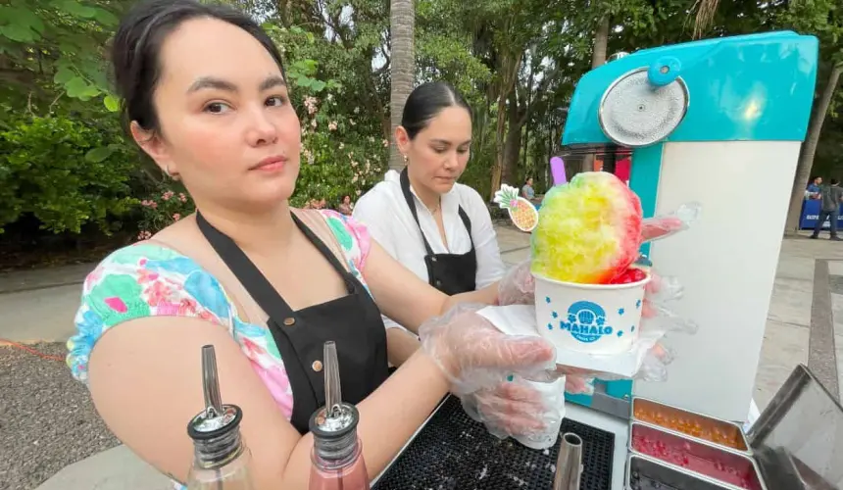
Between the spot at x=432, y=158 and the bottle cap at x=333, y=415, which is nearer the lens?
the bottle cap at x=333, y=415
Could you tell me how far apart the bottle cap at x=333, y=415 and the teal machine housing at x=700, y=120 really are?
871 mm
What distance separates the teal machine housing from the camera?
921 mm
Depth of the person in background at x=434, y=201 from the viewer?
1311 mm
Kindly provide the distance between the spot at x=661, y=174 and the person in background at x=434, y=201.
551 mm
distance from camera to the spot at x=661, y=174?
980 mm
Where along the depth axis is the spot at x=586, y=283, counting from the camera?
584 mm
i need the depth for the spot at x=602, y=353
597 mm
